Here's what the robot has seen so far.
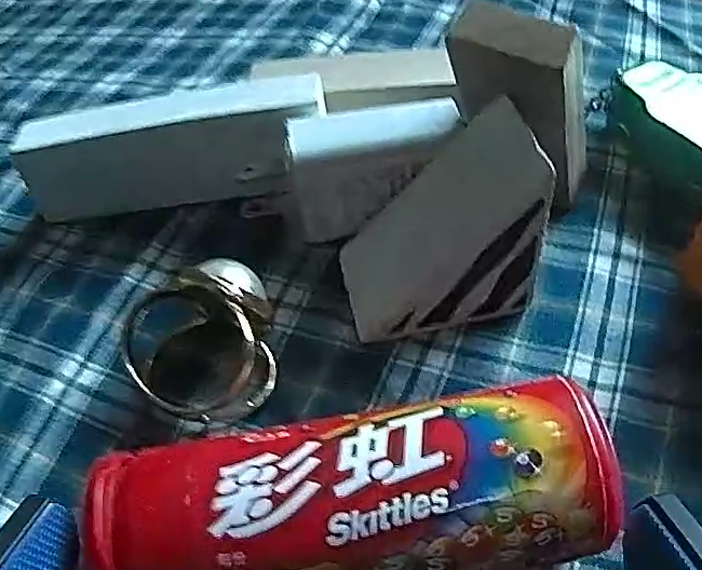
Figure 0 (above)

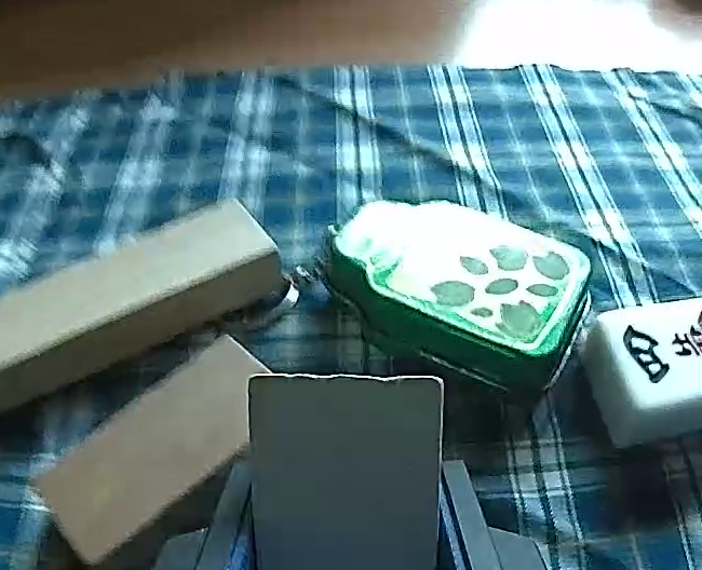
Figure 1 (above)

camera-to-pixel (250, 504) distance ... 0.10m.
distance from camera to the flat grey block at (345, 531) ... 0.10m.
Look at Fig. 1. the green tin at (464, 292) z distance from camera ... 0.15m.
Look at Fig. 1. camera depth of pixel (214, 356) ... 0.15m.
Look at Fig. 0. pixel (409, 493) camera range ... 0.11m.
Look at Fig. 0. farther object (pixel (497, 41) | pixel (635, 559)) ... Pixel (497, 41).
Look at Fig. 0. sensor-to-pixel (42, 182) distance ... 0.18m.
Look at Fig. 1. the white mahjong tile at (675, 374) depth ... 0.14m.
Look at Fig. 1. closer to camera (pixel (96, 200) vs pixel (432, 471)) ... Pixel (432, 471).
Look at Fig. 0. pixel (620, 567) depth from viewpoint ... 0.12m.
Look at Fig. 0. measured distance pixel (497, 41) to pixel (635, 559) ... 0.11m.
